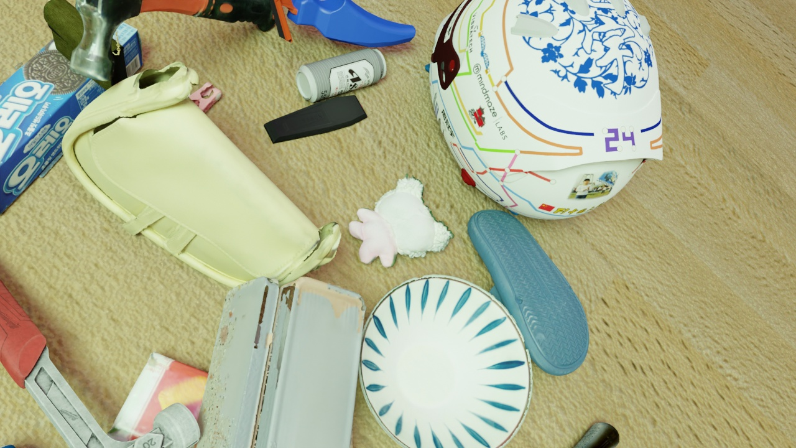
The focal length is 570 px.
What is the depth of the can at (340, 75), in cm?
69.2
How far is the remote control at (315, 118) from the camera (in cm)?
67.4
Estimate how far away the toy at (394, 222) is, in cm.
63.3
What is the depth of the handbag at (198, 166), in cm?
51.1
